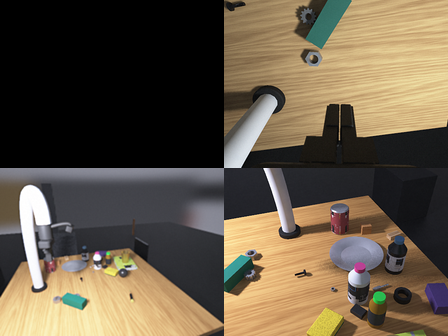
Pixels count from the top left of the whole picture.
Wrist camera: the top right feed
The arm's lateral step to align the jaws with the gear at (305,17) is 8cm left.
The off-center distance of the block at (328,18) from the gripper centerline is 3cm left.
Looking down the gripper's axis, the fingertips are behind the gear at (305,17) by 25cm.
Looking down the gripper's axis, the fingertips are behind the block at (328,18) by 23cm.
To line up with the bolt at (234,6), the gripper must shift left.
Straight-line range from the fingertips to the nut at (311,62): 27cm.
